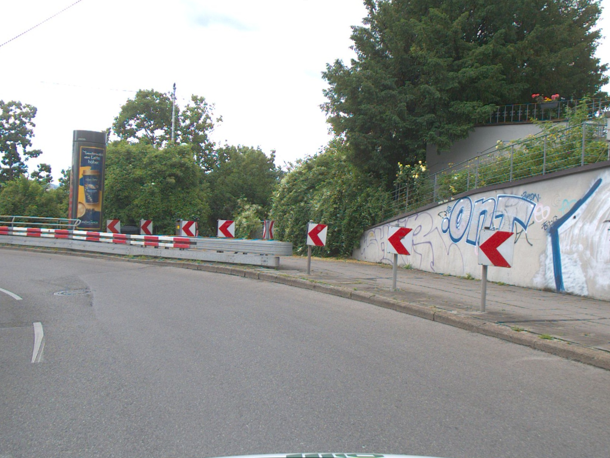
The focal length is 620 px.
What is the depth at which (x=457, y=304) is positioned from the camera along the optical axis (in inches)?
391

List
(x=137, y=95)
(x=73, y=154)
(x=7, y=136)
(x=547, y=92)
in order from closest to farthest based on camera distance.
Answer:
(x=547, y=92) → (x=73, y=154) → (x=7, y=136) → (x=137, y=95)

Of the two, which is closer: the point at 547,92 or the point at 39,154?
the point at 547,92

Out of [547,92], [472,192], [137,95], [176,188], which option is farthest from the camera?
[137,95]

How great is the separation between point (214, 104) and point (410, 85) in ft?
96.7

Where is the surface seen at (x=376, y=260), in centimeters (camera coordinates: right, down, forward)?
(230, 97, 1976)

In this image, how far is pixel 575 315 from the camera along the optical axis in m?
9.40

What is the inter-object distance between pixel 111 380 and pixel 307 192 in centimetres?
1706

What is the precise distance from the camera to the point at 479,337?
26.3 ft

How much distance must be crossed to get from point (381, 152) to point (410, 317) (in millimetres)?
10702

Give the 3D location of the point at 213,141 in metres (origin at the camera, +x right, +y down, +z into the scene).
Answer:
(-7.17, -6.52, 48.26)

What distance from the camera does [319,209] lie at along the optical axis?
2149cm

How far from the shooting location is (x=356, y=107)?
19370mm

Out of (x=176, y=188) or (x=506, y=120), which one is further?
(x=176, y=188)

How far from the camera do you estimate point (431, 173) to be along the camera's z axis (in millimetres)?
20537

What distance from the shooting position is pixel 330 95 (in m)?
21.1

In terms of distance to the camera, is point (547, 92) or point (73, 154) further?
point (73, 154)

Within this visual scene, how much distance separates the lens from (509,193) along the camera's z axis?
560 inches

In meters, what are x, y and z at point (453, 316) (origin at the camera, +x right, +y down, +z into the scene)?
(2.18, 1.22, 9.01)

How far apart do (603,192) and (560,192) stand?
1104 mm

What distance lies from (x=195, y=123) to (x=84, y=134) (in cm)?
2040

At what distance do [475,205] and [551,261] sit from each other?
2965 mm

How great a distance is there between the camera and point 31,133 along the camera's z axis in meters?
40.7
